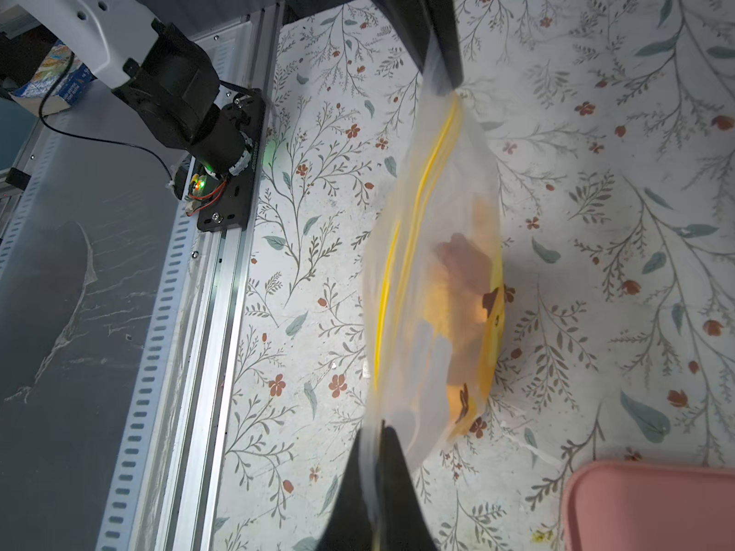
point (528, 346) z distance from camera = 10 in
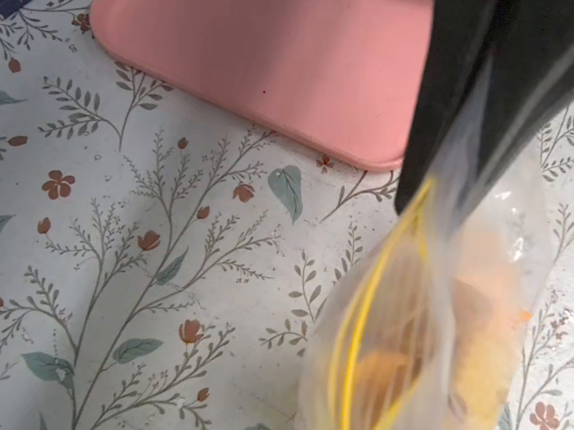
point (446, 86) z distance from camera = 3 in
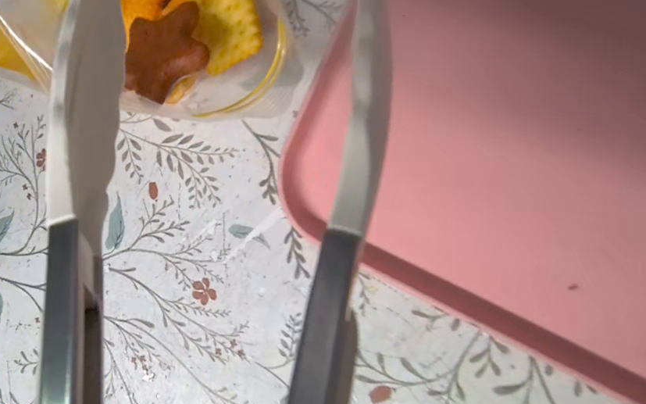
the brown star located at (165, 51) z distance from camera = 10 in
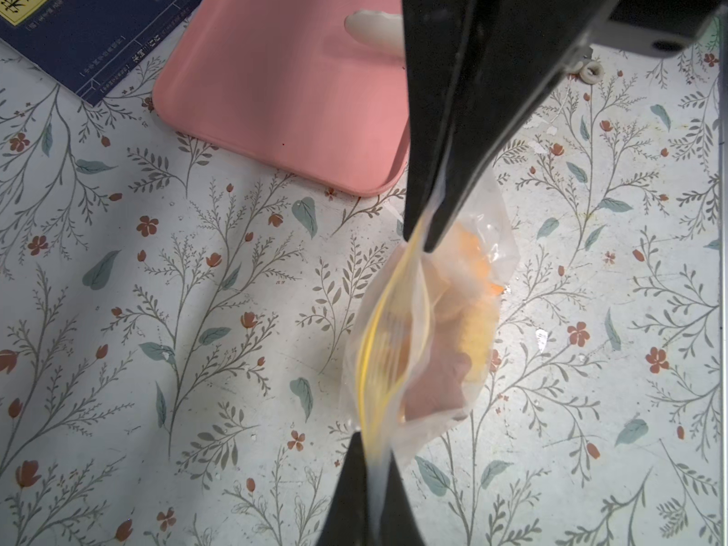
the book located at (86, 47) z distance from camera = 11 in
